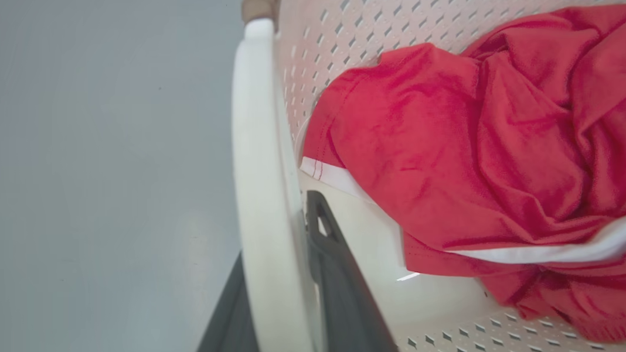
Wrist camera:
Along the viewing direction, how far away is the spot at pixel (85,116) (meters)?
Around 0.354 m
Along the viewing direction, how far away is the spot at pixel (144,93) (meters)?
Around 0.338 m
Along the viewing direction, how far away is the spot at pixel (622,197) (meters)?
Around 0.159 m
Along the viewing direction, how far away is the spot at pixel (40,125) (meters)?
Around 0.401 m
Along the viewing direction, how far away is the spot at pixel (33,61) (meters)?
Around 0.416 m
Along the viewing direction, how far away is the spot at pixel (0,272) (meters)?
Around 0.356 m
